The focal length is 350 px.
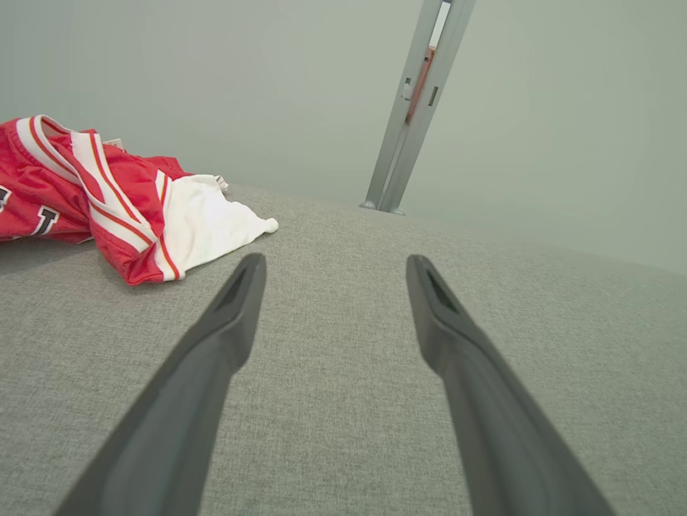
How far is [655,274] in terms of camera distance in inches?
20.89

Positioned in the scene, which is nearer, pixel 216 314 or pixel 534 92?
pixel 216 314

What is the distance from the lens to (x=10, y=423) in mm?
163

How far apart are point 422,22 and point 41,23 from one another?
670mm

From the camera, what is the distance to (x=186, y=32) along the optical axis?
0.575 metres

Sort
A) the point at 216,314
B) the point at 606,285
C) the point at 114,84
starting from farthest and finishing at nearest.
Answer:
the point at 114,84, the point at 606,285, the point at 216,314

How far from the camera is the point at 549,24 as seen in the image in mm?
593

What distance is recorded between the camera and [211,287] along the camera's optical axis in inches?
10.44

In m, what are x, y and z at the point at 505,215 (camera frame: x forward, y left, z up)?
(0.814, -0.371, 0.098)

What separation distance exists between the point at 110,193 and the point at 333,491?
25.3 centimetres

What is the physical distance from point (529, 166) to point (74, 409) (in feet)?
2.726

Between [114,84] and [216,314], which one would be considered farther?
[114,84]

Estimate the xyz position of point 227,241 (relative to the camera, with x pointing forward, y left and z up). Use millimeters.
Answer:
(308, 105, 15)

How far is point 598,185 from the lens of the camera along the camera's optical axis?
30.73 inches

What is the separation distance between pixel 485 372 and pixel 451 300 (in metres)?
0.022

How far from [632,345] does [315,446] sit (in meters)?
0.324

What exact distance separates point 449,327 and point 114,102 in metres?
0.792

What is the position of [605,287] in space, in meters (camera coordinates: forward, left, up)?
(0.431, -0.316, -0.036)

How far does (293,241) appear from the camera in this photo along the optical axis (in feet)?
1.120

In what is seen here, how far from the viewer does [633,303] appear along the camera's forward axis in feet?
1.366

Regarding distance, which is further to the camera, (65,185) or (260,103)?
(260,103)

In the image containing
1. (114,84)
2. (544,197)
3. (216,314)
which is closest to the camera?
(216,314)

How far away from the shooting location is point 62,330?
20.8cm
